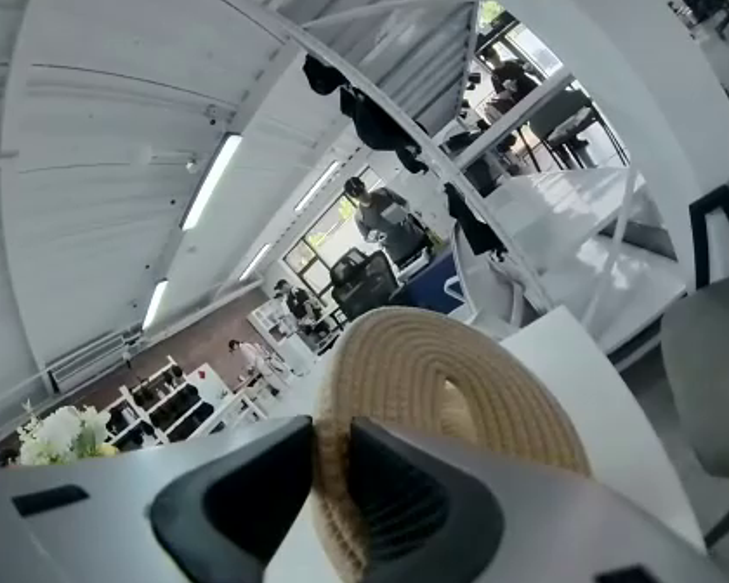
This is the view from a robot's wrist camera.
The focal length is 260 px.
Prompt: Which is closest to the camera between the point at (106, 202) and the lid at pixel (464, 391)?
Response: the lid at pixel (464, 391)

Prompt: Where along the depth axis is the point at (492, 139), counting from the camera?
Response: 0.67 meters

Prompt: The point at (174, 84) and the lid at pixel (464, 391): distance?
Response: 2.41 meters

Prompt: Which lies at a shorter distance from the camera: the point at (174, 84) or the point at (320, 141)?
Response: the point at (174, 84)

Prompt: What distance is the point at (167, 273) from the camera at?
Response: 2.95 meters

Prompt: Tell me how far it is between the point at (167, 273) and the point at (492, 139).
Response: 3.81 meters

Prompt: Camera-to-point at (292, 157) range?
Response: 3.54 meters

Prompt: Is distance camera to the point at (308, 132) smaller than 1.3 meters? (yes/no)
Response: no

